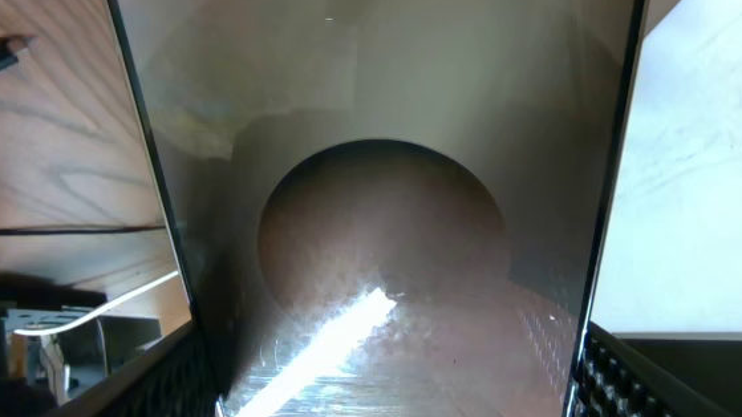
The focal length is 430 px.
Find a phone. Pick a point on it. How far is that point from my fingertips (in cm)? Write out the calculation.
Where the fingertips would meet: at (398, 344), depth ≈ 9.5 cm
Phone: at (380, 92), depth ≈ 6.9 cm
Forward = object depth - fingertip depth = 6.9 - 9.5 = -2.6 cm
Right of the fingertips ≈ -0.3 cm
Down from the fingertips ≈ -5.0 cm
Distance = √(forward² + right² + down²) = √((-2.6)² + (-0.3)² + (-5.0)²) = 5.6 cm
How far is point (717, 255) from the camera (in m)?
0.515
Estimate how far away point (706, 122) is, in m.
0.469
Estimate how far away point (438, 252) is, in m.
0.080
